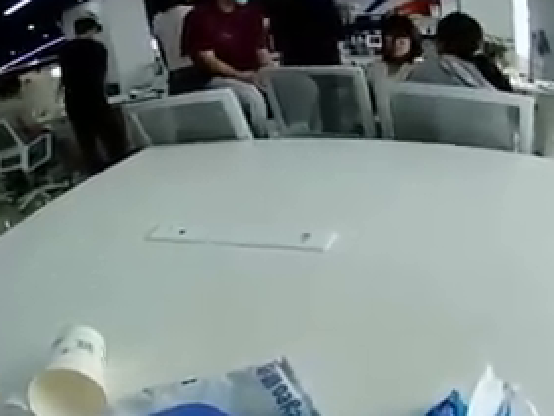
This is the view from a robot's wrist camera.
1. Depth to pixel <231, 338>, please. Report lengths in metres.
Close to 0.420 m.
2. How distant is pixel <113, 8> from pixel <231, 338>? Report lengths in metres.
5.106 m
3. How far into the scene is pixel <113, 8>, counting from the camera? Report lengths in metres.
Its depth is about 4.385 m.
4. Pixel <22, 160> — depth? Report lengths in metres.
The depth is 3.626 m.
